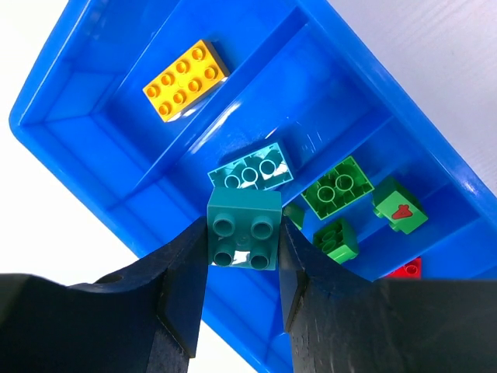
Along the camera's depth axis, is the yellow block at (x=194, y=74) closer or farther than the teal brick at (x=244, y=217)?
Farther.

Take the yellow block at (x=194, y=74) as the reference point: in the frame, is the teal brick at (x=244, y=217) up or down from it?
Down.

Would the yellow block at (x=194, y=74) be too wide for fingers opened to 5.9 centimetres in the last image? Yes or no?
No.

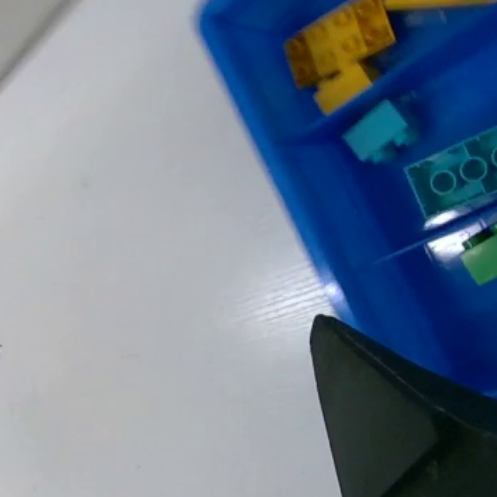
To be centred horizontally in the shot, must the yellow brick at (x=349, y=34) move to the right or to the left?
Left.

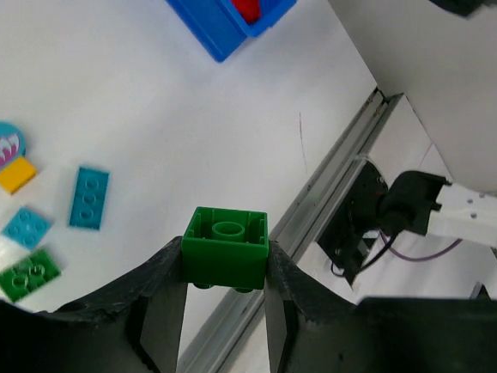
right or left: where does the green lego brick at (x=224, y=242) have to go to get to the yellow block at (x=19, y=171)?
Left.

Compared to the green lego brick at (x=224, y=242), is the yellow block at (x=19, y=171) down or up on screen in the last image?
Up.

